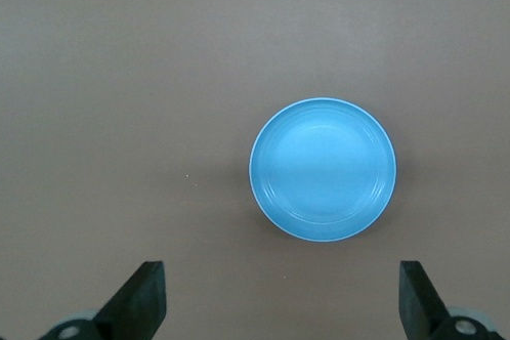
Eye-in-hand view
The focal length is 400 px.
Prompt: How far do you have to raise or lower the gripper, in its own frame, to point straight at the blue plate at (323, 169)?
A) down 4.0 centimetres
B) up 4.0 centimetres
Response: A

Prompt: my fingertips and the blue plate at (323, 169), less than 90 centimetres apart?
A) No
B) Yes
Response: B

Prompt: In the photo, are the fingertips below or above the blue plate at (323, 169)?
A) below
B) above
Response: A

